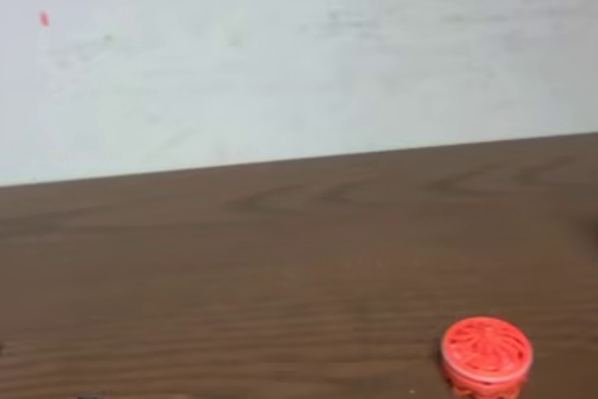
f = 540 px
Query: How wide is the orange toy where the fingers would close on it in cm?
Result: 5.0cm
